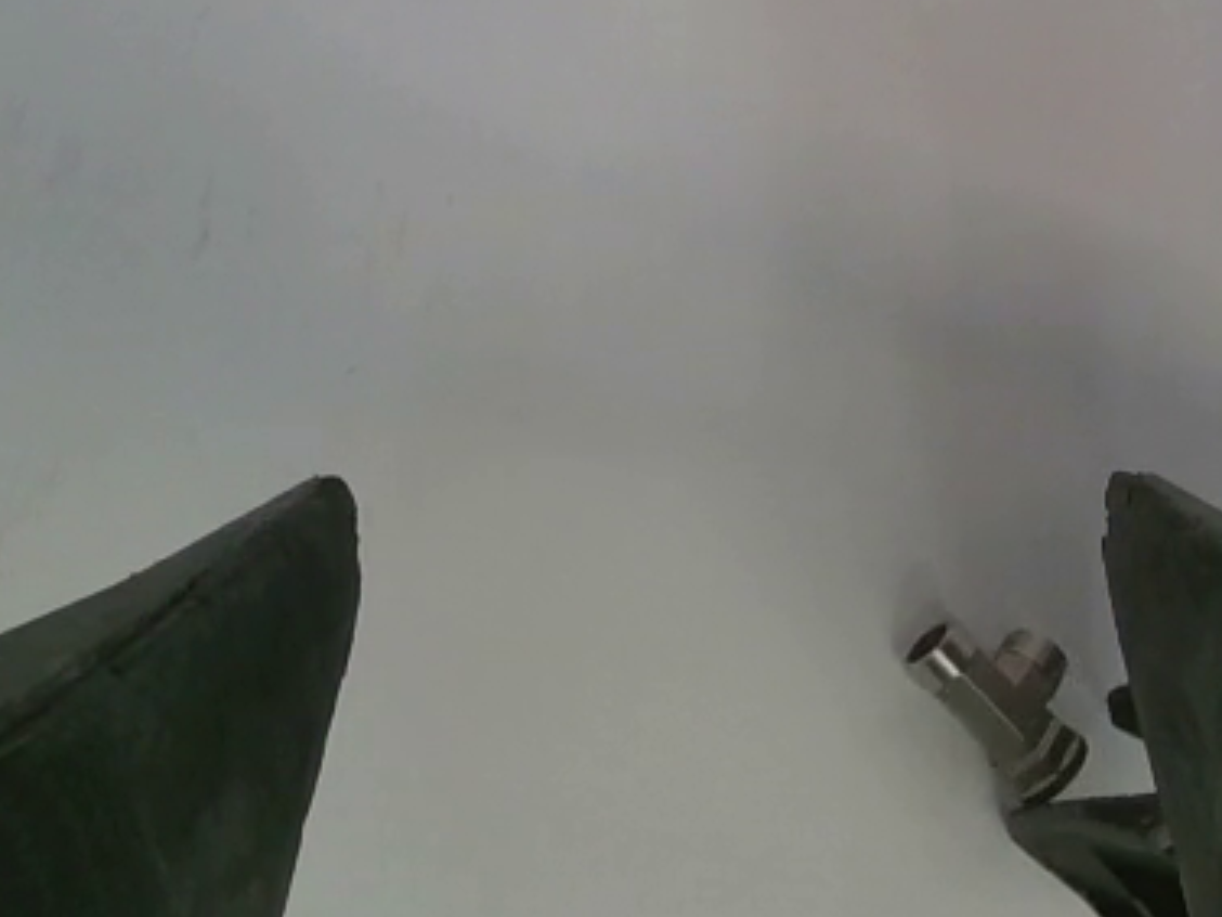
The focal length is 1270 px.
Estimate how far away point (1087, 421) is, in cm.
42.1
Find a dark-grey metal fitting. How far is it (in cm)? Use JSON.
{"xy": [1002, 691], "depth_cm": 35.3}
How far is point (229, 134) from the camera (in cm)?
31.2
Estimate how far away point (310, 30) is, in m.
0.330
